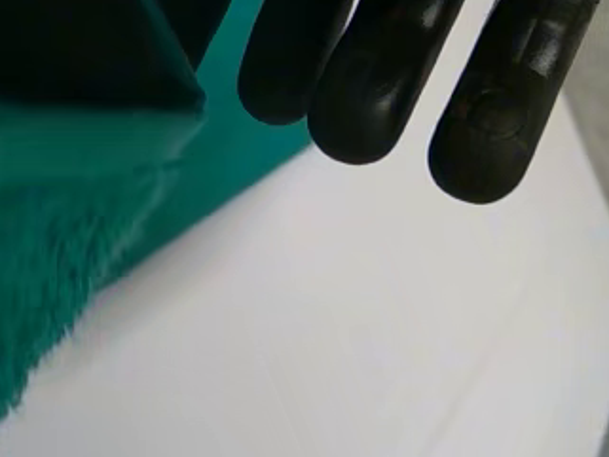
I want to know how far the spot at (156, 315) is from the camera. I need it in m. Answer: ~0.232 meters
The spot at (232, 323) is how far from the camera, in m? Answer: ~0.260 meters
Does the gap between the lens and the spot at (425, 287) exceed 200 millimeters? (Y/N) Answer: Y
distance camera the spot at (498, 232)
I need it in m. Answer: ~0.467 meters
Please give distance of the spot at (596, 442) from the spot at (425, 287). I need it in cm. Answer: ~23.3 centimeters
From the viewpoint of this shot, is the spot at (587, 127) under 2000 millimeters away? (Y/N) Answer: Y
